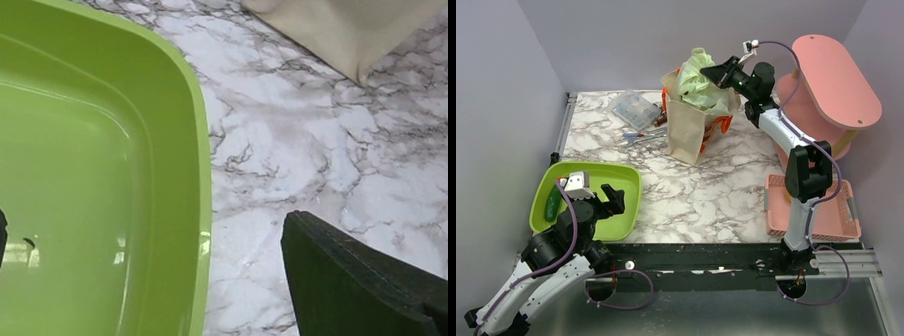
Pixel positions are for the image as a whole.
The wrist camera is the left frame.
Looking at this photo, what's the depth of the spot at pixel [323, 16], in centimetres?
45.9
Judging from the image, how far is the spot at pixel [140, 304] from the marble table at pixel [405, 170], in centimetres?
29.7
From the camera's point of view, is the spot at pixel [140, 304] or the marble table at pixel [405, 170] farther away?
marble table at pixel [405, 170]
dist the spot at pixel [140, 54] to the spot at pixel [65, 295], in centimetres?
17.3
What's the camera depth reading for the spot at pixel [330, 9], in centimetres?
45.3
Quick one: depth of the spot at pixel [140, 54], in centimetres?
32.3
